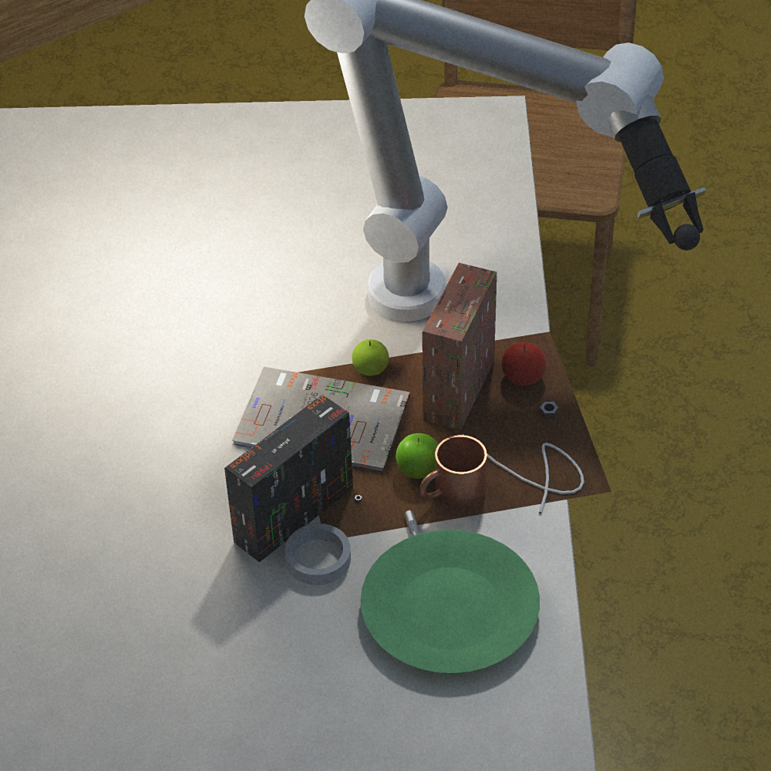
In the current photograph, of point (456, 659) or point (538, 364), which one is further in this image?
point (538, 364)

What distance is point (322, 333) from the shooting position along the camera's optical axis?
312.8cm

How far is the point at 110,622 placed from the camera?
2.72 metres

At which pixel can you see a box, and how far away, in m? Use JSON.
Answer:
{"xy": [459, 345], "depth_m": 2.832}

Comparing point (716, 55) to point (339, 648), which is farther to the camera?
point (716, 55)

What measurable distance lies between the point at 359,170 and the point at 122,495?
33.76 inches

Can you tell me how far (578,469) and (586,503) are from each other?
106.5cm

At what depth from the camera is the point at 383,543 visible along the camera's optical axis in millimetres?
2811

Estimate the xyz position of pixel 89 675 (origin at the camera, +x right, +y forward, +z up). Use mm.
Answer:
(-422, 2655, -413)

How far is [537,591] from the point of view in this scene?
2.71 metres

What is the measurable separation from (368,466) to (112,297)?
59.5 centimetres

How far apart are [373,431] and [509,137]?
0.79 metres

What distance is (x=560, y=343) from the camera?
14.056 ft

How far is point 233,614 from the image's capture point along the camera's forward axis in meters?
2.73

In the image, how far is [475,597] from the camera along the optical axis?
107.54 inches

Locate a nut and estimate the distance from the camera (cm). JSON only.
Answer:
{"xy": [549, 413], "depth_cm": 297.2}

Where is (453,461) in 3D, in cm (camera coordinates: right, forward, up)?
(10.6, 288.9, -11.8)

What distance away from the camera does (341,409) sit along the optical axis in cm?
276.9

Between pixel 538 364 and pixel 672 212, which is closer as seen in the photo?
pixel 538 364
